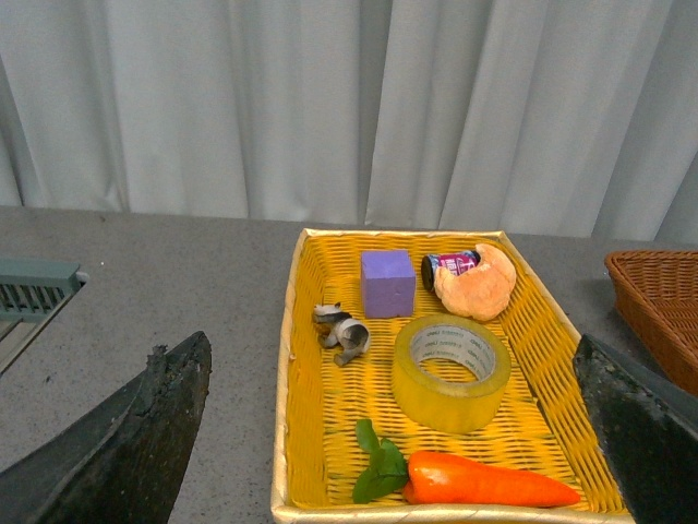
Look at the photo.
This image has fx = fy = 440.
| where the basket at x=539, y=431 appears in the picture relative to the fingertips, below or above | below |
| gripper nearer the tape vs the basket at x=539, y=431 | the tape |
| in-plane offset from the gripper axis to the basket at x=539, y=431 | 16.6 cm to the right, 26.3 cm down |
